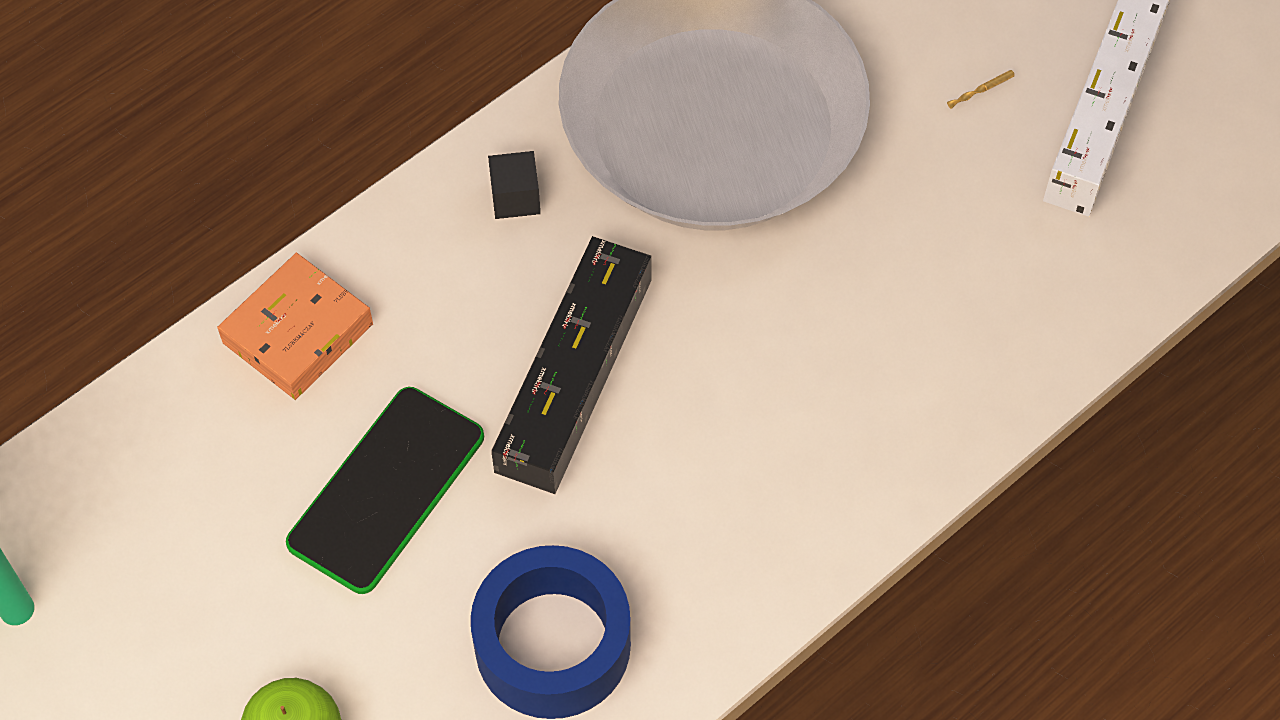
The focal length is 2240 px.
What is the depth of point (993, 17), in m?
1.816
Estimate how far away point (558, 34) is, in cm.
280.6
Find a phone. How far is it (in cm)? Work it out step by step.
Pixel: (385, 490)
Endpoints: (322, 572), (447, 406)
Size in the image = √((447 - 322)² + (572 - 406)²) = 208 px
Actual size ≈ 15.3 cm
Distance from the camera = focal length × actual size / size in the image = 2240 × 15.3 / 208 = 164.8 cm
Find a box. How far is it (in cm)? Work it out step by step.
Pixel: (295, 325)
Endpoints: (253, 366), (337, 284)
Size in the image = √((337 - 253)² + (366 - 284)²) = 117 px
Actual size ≈ 8.8 cm
Distance from the camera = focal length × actual size / size in the image = 2240 × 8.8 / 117 = 168.5 cm
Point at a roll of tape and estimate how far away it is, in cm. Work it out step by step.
Pixel: (547, 579)
Endpoints: (472, 637), (630, 626)
Size in the image = √((630 - 472)² + (637 - 626)²) = 158 px
Actual size ≈ 10.6 cm
Distance from the camera = focal length × actual size / size in the image = 2240 × 10.6 / 158 = 150.3 cm
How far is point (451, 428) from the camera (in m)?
1.627
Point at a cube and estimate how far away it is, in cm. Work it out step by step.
Pixel: (514, 184)
Endpoints: (511, 153), (518, 216)
Size in the image = √((518 - 511)² + (216 - 153)²) = 63 px
Actual size ≈ 4.9 cm
Distance from the camera = focal length × actual size / size in the image = 2240 × 4.9 / 63 = 174.2 cm
